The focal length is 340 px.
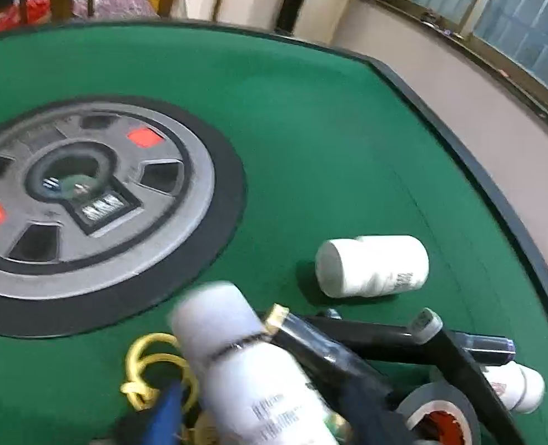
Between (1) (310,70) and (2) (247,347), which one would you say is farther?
(1) (310,70)

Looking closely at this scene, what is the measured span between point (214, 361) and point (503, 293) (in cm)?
25.5

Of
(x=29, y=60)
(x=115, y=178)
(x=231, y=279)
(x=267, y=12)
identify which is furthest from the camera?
(x=267, y=12)

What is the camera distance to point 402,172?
1.009ft

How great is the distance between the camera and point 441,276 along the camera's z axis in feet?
0.72

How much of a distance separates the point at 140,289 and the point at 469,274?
0.766ft

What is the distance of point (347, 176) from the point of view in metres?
0.27

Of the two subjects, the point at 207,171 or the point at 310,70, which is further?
the point at 310,70

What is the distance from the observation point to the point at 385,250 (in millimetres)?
172

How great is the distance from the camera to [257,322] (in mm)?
109

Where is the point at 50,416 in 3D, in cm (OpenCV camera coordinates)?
(-9.1, 7.3, 9.9)

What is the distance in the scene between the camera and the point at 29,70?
0.959ft

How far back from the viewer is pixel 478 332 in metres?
0.20

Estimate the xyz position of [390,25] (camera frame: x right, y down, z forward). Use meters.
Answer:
(0.580, -1.032, 1.456)

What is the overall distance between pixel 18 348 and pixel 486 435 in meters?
0.25

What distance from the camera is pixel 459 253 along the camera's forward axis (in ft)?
0.81

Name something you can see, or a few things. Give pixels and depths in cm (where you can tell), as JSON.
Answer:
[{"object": "yellow cord", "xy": [141, 362]}, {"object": "green table", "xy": [324, 131], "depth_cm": 31.5}, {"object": "small white bottle", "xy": [518, 386], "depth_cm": 13.7}, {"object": "black pen-like tube", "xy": [463, 369], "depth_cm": 11.0}, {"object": "grey round dial", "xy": [75, 208], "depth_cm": 17.3}]

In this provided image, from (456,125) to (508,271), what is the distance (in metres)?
1.08
